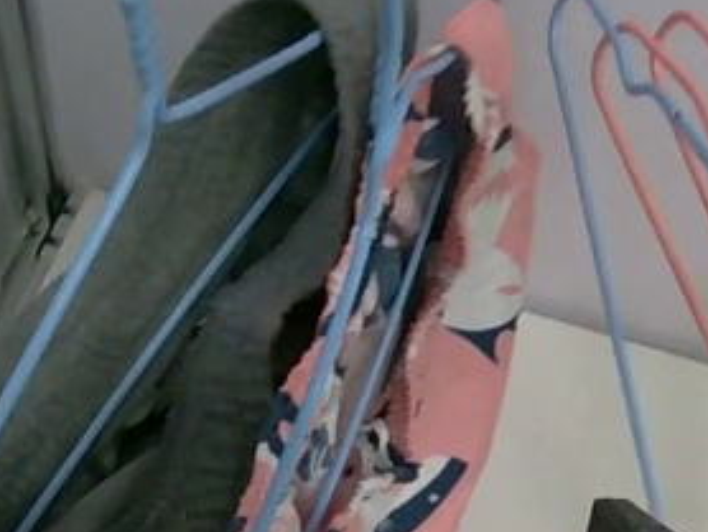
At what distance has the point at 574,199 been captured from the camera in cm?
65.7

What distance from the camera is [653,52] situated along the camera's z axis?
55.3cm

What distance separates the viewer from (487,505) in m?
0.638

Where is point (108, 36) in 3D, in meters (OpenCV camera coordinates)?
(-0.155, -0.142, 0.653)

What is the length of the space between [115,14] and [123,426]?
14.69 inches

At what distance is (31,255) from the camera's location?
0.748 metres

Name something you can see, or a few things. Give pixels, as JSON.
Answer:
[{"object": "pink shorts", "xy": [467, 296]}]

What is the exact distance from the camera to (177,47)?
25.42 inches

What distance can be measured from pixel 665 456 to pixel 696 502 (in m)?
0.039

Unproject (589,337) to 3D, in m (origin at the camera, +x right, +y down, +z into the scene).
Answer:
(0.177, 0.054, 0.736)

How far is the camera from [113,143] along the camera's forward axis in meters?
0.729

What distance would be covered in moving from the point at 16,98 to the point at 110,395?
409 millimetres

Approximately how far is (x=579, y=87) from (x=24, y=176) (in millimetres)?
403

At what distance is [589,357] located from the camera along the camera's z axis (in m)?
0.724

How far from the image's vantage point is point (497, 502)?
2.100ft
